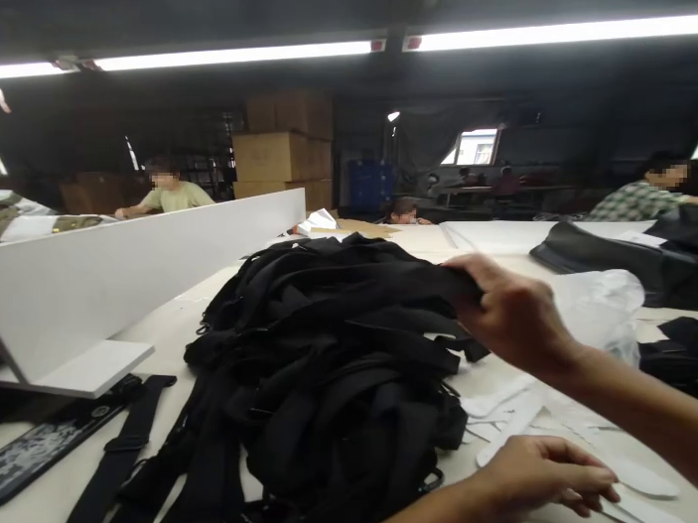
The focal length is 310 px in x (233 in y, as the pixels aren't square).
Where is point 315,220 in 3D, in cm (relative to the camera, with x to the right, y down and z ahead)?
(-17.1, -26.9, 153.0)

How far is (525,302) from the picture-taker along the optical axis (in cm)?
23.3

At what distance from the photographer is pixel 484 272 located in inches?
9.73

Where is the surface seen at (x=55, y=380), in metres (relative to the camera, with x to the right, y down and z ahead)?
(-0.401, 0.216, 0.377)

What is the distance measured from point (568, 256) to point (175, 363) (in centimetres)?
117.5

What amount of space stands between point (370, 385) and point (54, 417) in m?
0.442

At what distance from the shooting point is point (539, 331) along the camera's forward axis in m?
0.233

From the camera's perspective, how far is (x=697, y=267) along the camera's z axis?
0.794 meters

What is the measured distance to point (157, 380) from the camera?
1.498 ft

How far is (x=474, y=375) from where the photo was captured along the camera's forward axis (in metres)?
0.528

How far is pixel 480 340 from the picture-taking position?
0.834 ft

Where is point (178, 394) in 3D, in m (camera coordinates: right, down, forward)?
(-0.269, 0.279, 0.456)

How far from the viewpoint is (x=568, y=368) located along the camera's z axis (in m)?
0.228

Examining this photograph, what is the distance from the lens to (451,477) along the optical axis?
13.73 inches
